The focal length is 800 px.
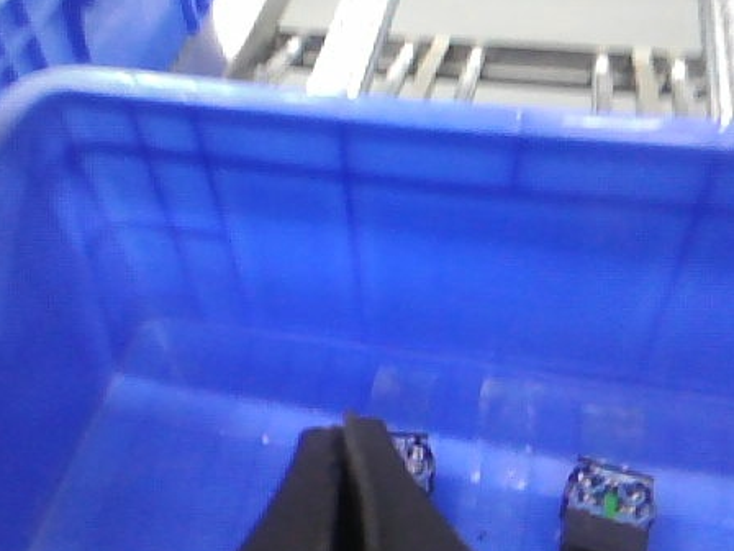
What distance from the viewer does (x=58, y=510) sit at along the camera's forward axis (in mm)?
372

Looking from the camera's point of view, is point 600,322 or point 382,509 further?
point 600,322

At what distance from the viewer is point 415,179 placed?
32.1 centimetres

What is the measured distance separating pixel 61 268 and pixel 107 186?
4.2 cm

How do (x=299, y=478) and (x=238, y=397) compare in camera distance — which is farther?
(x=238, y=397)

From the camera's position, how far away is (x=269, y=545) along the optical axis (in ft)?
0.270

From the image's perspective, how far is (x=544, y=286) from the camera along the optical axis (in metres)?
0.353

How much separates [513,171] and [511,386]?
0.132 meters

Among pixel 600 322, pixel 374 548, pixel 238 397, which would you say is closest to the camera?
pixel 374 548

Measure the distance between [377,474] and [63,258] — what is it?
11.74 inches

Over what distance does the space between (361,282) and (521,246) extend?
8.0 centimetres

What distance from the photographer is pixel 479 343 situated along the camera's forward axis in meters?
0.393

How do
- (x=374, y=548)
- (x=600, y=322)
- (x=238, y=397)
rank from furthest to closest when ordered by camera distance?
1. (x=238, y=397)
2. (x=600, y=322)
3. (x=374, y=548)

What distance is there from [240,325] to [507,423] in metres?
0.147

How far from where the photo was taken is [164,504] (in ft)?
1.224

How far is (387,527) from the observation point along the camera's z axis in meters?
0.085

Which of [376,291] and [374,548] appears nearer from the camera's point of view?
[374,548]

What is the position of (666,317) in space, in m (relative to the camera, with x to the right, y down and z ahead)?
(0.128, 0.018, 0.352)

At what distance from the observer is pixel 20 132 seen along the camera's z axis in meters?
0.318

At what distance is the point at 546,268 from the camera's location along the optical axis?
1.128 feet

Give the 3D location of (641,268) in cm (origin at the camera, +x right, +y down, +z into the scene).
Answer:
(11.2, -0.3, 33.2)

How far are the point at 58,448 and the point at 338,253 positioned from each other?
0.526 ft

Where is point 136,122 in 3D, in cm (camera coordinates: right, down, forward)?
(-9.6, -6.4, 33.2)
